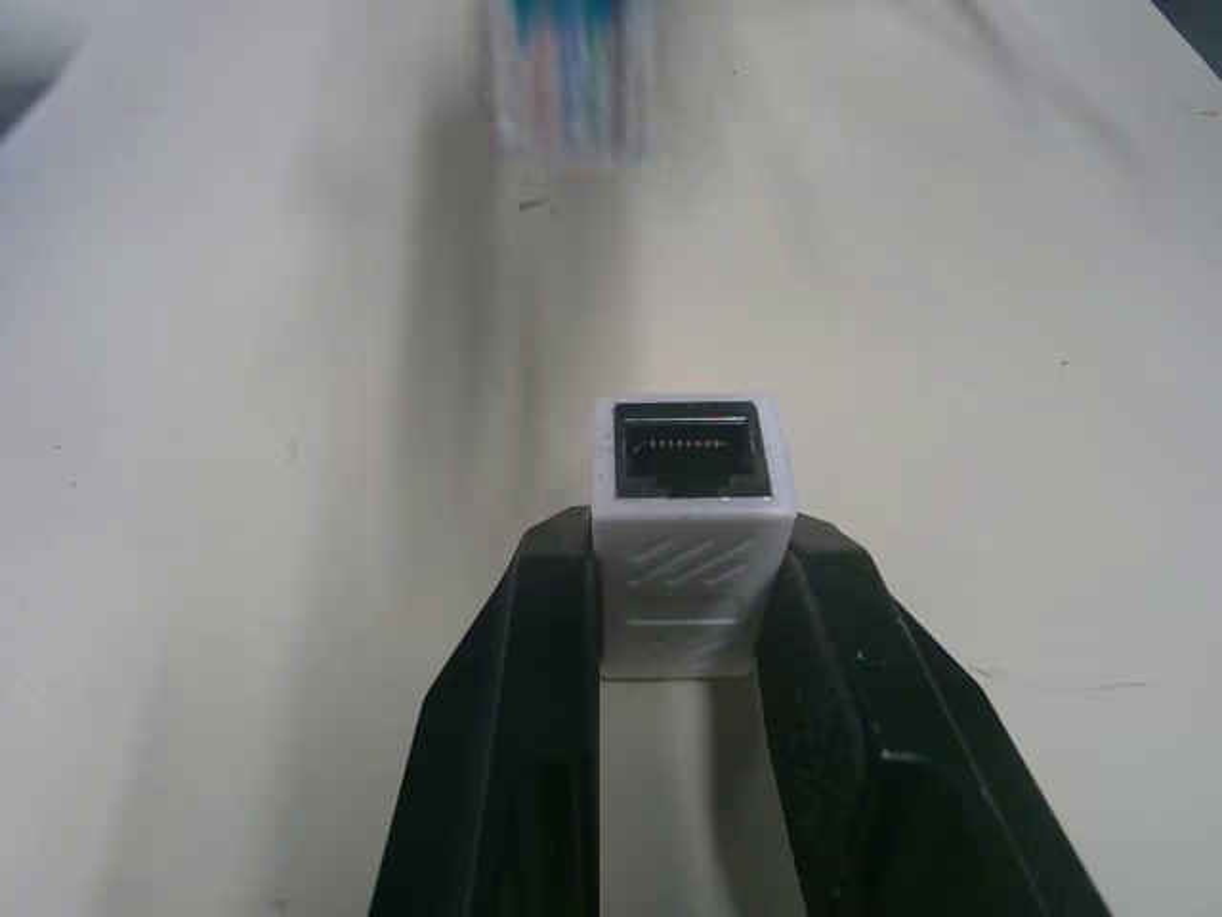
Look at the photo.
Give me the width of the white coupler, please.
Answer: 0.8 inches
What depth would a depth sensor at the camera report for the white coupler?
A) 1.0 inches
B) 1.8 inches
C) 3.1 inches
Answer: C
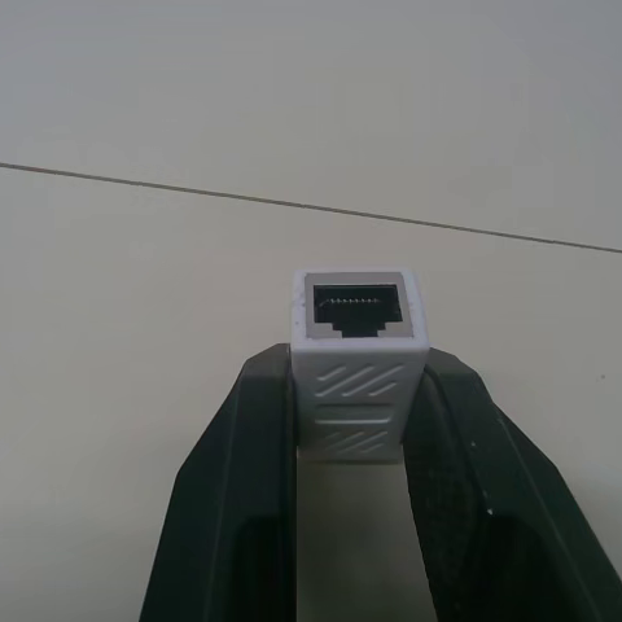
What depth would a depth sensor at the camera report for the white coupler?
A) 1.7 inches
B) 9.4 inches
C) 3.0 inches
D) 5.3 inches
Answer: C
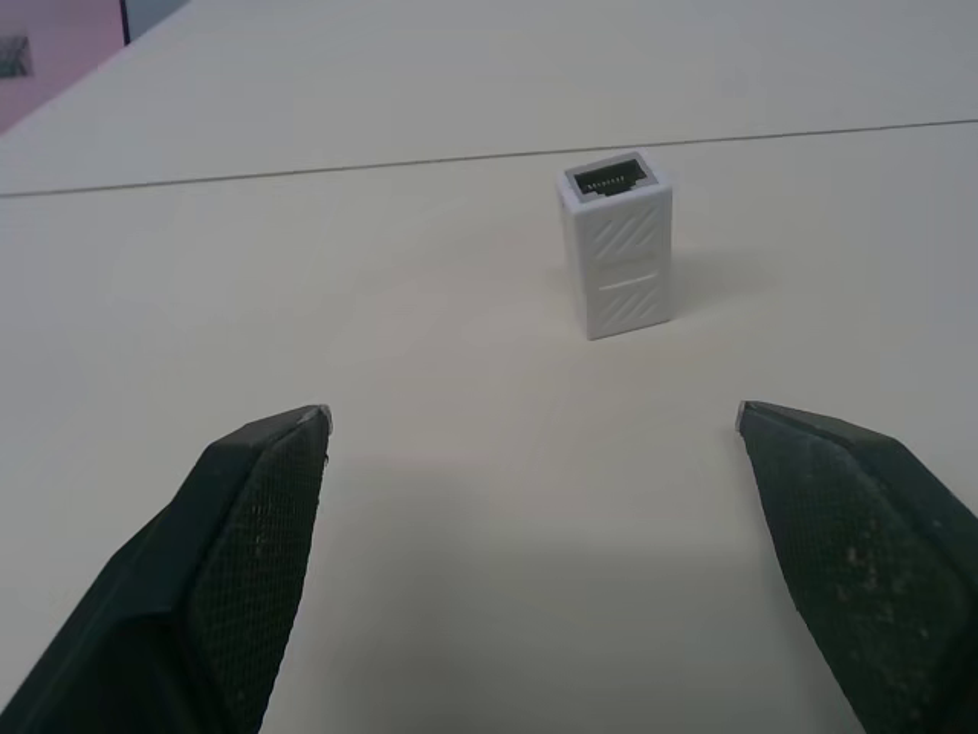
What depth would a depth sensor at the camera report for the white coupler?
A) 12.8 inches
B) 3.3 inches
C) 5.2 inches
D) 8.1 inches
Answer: C
